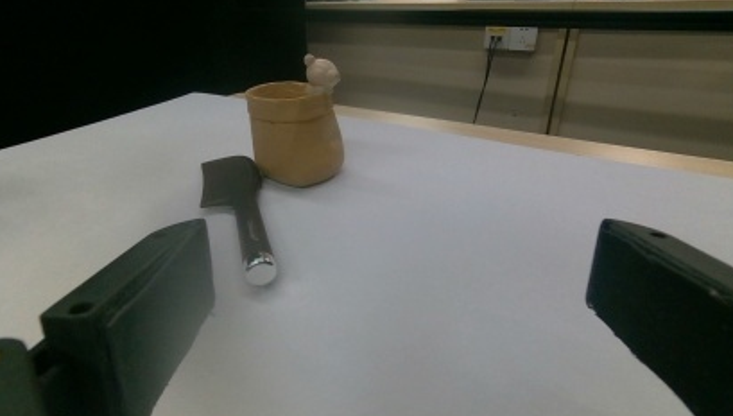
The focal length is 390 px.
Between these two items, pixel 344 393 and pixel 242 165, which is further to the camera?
pixel 242 165

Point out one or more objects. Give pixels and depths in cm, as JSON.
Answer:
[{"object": "pot", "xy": [294, 131], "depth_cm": 32.1}]

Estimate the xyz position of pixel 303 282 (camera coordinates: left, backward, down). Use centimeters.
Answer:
(3.8, -23.9, 4.6)

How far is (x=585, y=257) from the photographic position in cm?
24.6

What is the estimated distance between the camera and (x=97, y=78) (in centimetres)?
80.6

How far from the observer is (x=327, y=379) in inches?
7.13

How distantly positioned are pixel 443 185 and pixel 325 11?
1.174 meters

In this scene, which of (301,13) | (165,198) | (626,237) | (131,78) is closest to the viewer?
(626,237)

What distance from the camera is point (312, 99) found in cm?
31.8

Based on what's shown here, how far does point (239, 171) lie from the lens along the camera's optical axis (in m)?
0.366

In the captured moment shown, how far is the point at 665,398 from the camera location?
16.6 centimetres

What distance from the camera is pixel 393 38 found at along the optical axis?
5.146 ft

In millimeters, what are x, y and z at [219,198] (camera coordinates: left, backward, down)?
(122, -323, -8)

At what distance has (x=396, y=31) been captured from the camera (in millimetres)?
1546

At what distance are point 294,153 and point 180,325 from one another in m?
0.266

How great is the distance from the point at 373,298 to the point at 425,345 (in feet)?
0.138

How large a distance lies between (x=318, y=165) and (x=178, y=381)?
20.1 centimetres

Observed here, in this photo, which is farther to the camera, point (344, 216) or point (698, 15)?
point (698, 15)
